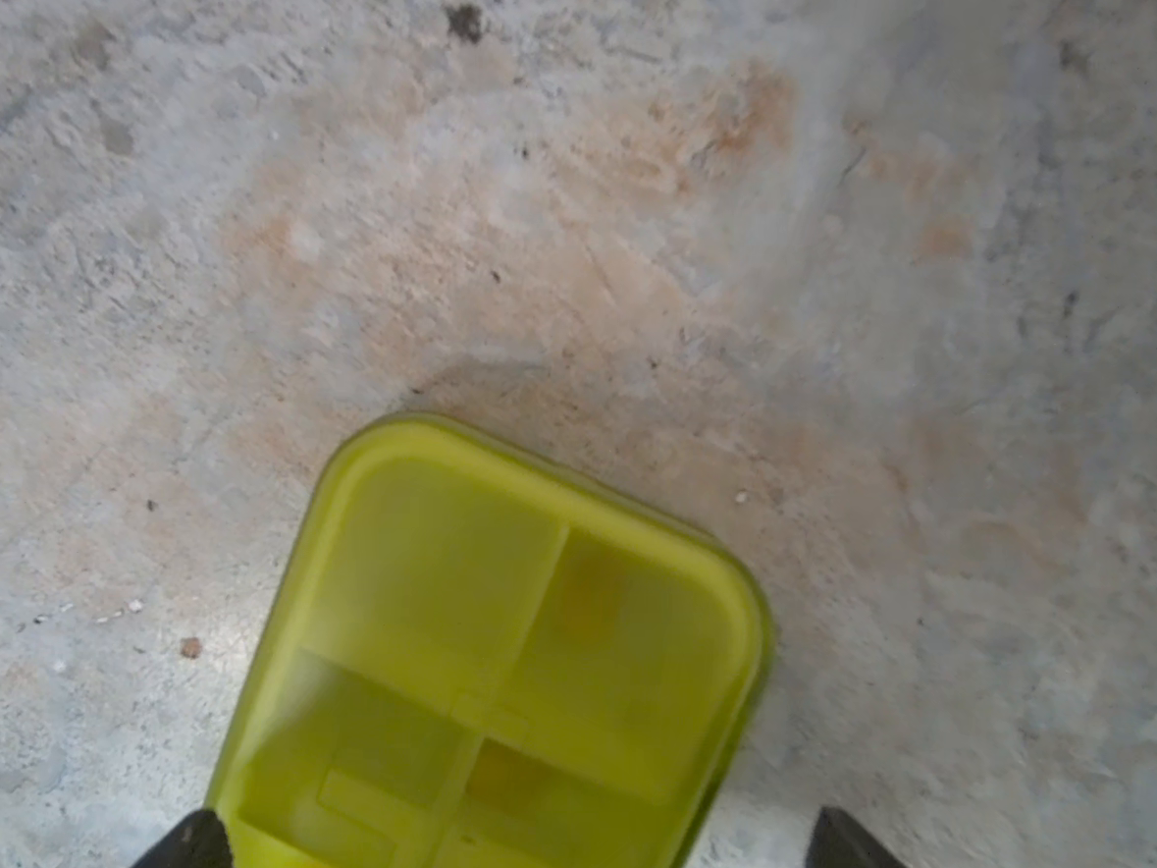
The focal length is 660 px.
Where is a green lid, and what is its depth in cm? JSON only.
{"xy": [512, 661], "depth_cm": 10.0}
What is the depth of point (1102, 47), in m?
0.10
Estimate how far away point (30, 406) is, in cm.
11.8
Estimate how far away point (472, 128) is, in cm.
10.7
